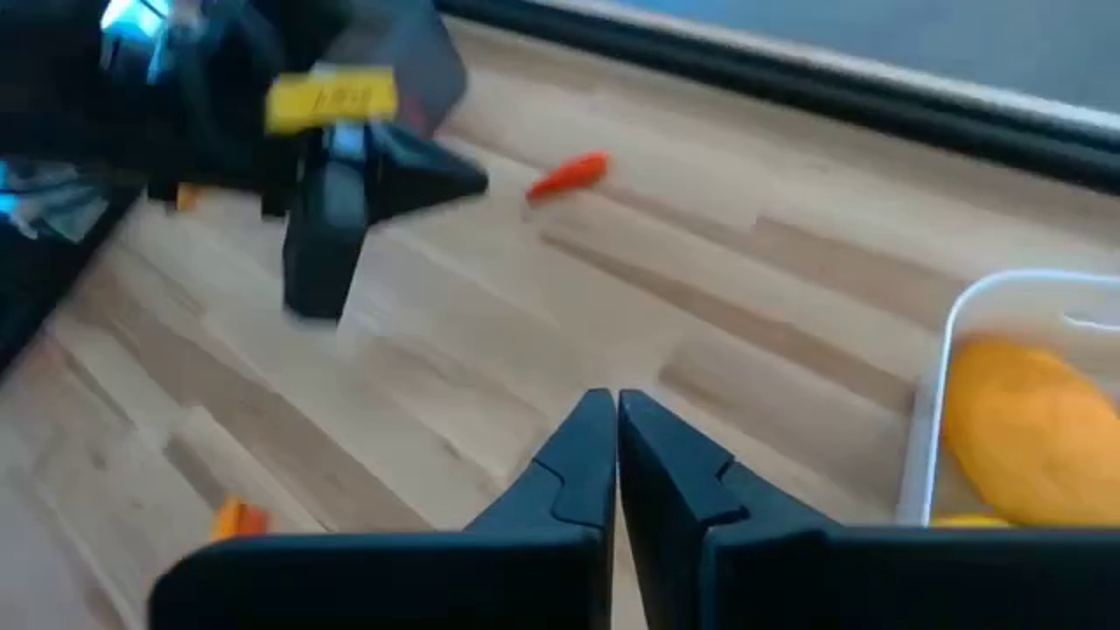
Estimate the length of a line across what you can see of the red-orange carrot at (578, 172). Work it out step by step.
Actual size ≈ 5.4 cm
Edges: (530, 189), (608, 163)
Apparent size = √((608 - 530)² + (189 - 163)²) = 82 px
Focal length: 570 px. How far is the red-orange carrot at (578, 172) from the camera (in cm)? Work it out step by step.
Distance = focal length · actual size / apparent size = 570 · 5.4 / 82 = 37.5 cm
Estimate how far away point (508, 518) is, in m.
0.061
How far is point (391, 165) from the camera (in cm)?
25.6
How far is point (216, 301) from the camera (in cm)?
44.8
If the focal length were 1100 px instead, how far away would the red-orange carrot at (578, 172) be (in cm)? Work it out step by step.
Distance = focal length · actual size / apparent size = 1100 · 5.4 / 82 = 72.4 cm
